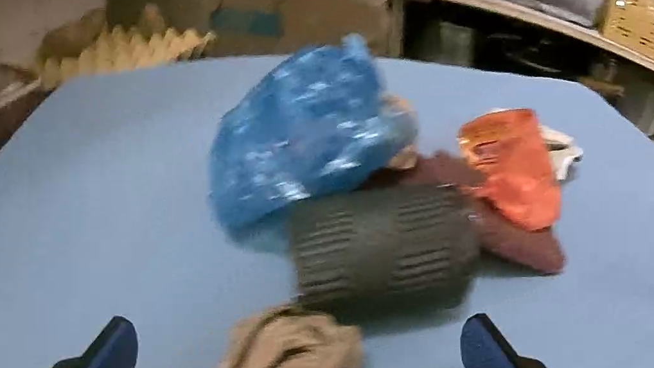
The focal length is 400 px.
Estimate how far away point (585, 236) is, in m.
0.215
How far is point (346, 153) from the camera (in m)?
0.160
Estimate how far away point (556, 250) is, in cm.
18.4
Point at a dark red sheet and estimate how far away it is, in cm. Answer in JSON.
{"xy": [520, 236], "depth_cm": 17.4}
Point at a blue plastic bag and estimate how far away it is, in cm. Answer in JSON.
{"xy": [302, 139], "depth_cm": 16.1}
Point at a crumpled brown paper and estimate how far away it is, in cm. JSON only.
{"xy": [288, 367], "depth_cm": 12.4}
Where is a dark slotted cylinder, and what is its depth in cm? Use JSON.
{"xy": [385, 248], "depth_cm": 14.0}
